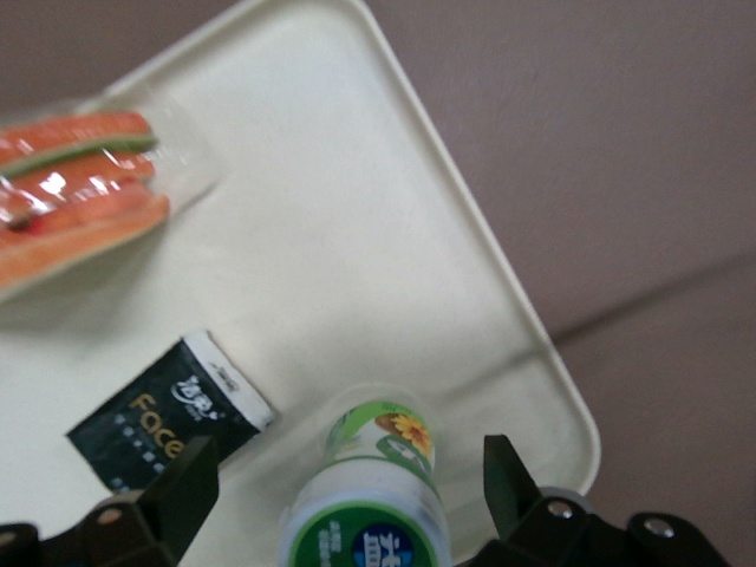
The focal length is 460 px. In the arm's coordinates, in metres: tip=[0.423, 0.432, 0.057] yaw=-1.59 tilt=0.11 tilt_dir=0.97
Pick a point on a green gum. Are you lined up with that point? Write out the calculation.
Green gum: at (378, 486)
Going straight down, the gripper lands at: (354, 440)
Offset right in the image ≈ 0.009 m
Offset up in the image ≈ -0.007 m
Image right, in the arm's axes = (cos(yaw), sin(yaw)) = (cos(-1.59), sin(-1.59)) = (-0.019, -1.000)
Image up, in the arm's axes = (-sin(yaw), cos(yaw)) = (1.000, -0.019)
Move = offset right × image right + offset up × image up = 0.009 × (-0.019, -1.000) + (-0.007) × (1.000, -0.019) = (-0.007, -0.009) m
New position = tip + move = (0.423, 0.432) + (-0.007, -0.009) = (0.416, 0.423) m
Length of the move = √((-0.007)² + (-0.009)²) = 0.011 m
Lined up (within 0.02 m)? 0.011 < 0.02, so yes
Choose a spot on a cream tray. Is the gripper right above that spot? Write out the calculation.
Cream tray: at (354, 178)
Going straight down, the gripper lands at: (354, 440)
Offset right in the image ≈ -0.008 m
Offset up in the image ≈ 0.098 m
Image right, in the arm's axes = (cos(yaw), sin(yaw)) = (cos(-1.59), sin(-1.59)) = (-0.019, -1.000)
Image up, in the arm's axes = (-sin(yaw), cos(yaw)) = (1.000, -0.019)
Move = offset right × image right + offset up × image up = -0.008 × (-0.019, -1.000) + 0.098 × (1.000, -0.019) = (0.098, 0.006) m
New position = tip + move = (0.423, 0.432) + (0.098, 0.006) = (0.521, 0.438) m
Length of the move = √(0.098² + 0.006²) = 0.098 m
Lined up (within 0.02 m)? 0.098 ≥ 0.02, so no
